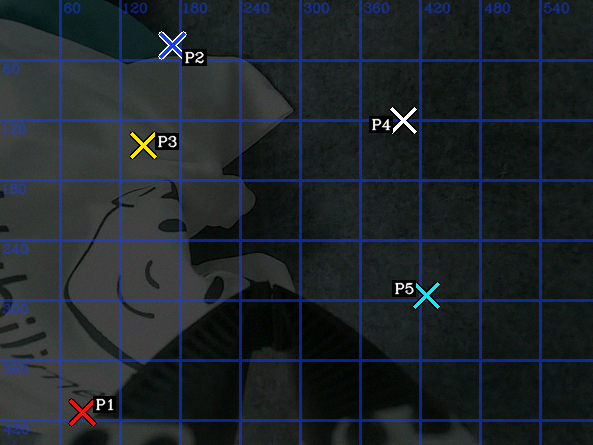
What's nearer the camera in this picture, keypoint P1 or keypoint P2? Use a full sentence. Comparing keypoint P1 with keypoint P2, the nearer to the camera is keypoint P1.
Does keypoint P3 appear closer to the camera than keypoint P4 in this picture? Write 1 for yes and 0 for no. 1
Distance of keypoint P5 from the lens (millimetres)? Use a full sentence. The camera is separated from keypoint P5 by 240 millimetres.
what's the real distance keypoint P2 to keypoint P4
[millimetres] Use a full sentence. A string stretched from keypoint P2 to keypoint P4 would measure 139 millimetres.
